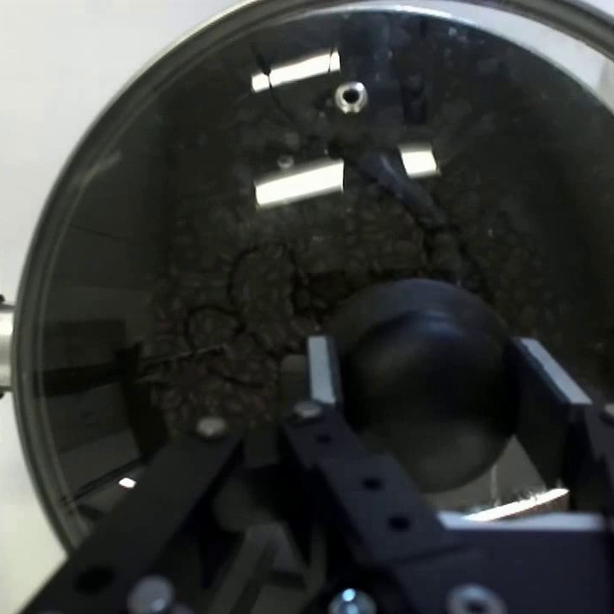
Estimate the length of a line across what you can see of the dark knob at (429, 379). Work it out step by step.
Real size ≈ 5.9 cm
Opposite edges: (410, 278), (450, 490)
Size in pixels = sqrt((450 - 410)^2 + (490 - 278)^2) = 216 px
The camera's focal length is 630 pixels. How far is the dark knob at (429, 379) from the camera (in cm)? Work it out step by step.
Depth = focal length * real size / size in pixels = 630 * 5.9 / 216 = 17.2 cm
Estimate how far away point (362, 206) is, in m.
0.218
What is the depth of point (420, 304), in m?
0.171
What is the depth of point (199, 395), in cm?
22.7
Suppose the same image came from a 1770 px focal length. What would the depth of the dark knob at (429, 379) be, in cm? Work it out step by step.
Depth = focal length * real size / size in pixels = 1770 * 5.9 / 216 = 48.3 cm
